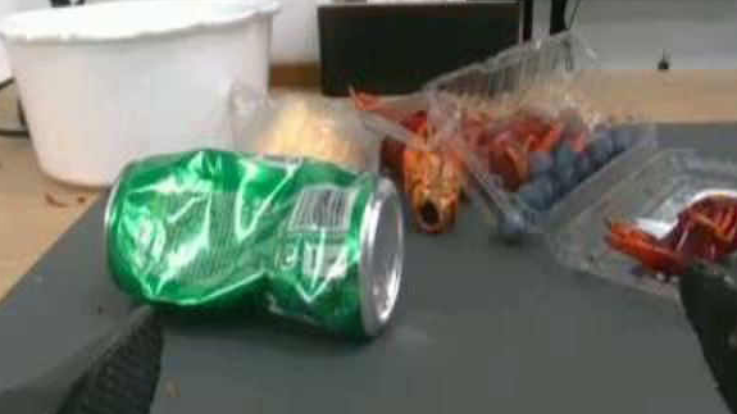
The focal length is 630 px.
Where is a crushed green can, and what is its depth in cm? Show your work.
Location: (256, 237)
Edge pixels: (106, 210), (403, 261)
Apparent size = sqrt((403 - 106)^2 + (261 - 210)^2) = 301 px
Physical size ≈ 14.6 cm
Depth = focal length * physical size / apparent size = 630 * 14.6 / 301 = 30.6 cm
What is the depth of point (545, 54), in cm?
47.7
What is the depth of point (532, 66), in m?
0.467
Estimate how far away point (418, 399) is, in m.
0.254
